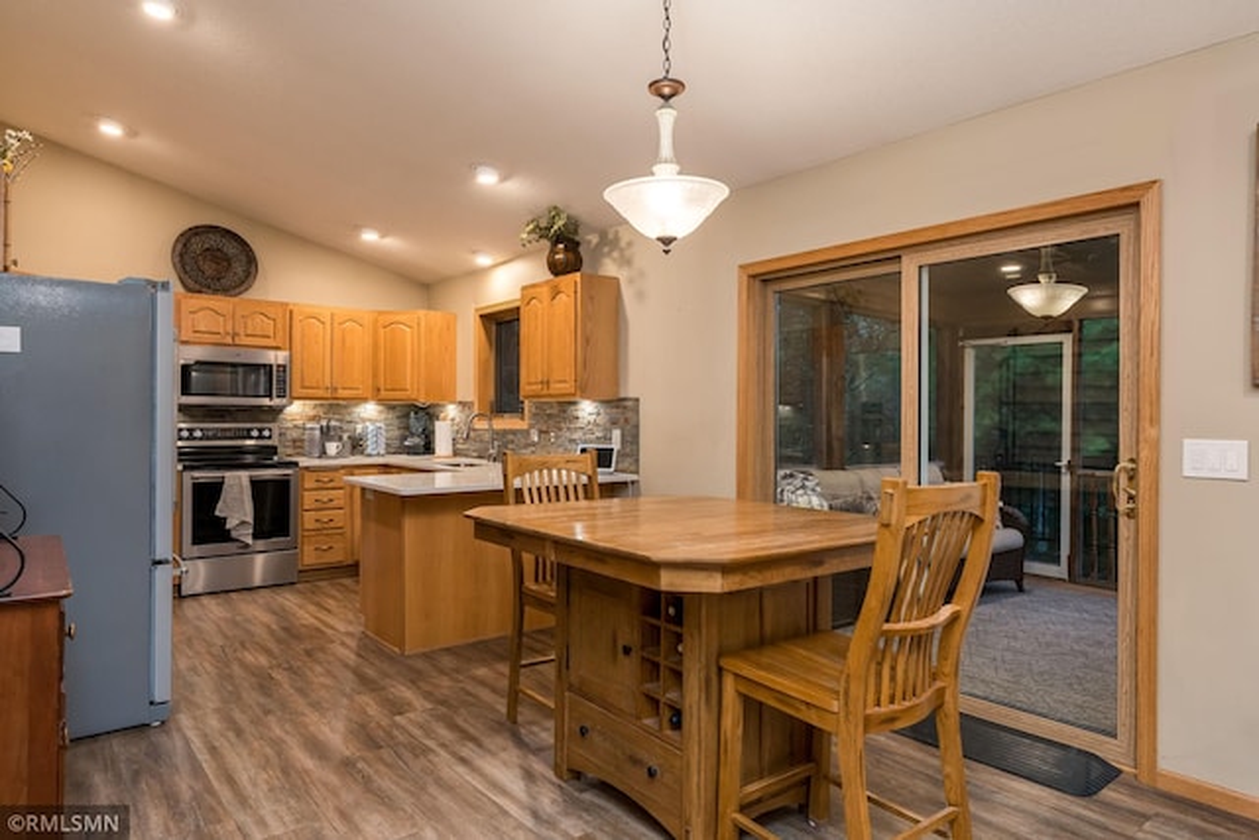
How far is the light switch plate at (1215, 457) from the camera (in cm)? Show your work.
Endpoints: (1181, 458), (1249, 460)
Actual size ≈ 22.0 cm
Size in pixels = √((1249 − 1181)² + (460 − 458)²) = 68 px
Focal length ≈ 760 px
Distance from the camera = focal length × actual size / size in pixels = 760 × 22.0 / 68 = 245.9 cm
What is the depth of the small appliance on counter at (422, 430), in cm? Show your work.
Endpoints: (422, 408), (422, 452)
Actual size ≈ 40.3 cm
Size in pixels = 452 − 408 = 44 px
Distance from the camera = focal length × actual size / size in pixels = 760 × 40.3 / 44 = 696.1 cm
